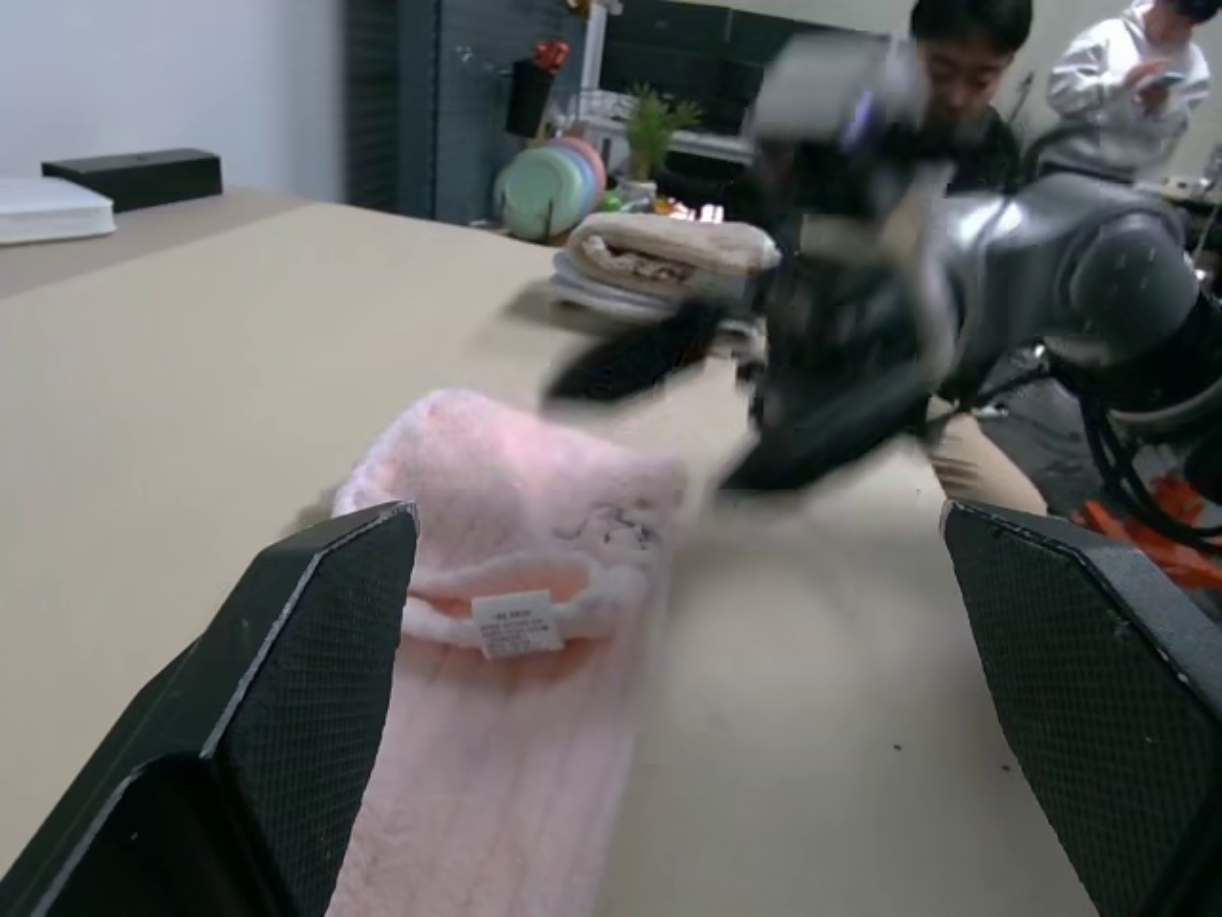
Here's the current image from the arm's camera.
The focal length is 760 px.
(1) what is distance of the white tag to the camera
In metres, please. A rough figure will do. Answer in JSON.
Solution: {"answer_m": 0.24}
